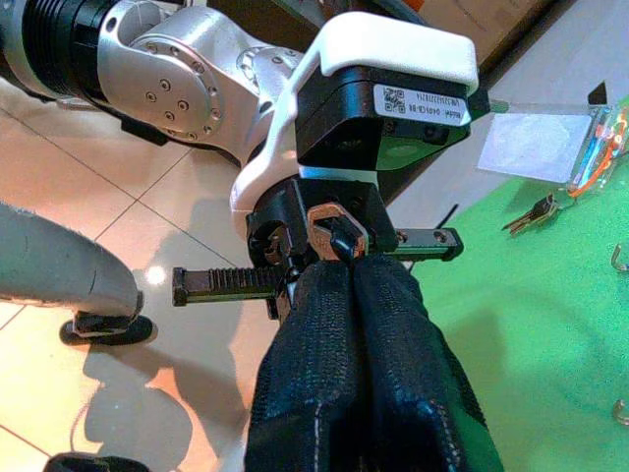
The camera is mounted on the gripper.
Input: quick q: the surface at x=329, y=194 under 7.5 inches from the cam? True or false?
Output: True
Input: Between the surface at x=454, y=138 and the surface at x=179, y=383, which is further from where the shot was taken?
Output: The surface at x=179, y=383
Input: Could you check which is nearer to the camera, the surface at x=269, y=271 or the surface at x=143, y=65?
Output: The surface at x=269, y=271
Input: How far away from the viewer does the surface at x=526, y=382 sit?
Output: 9.4 inches
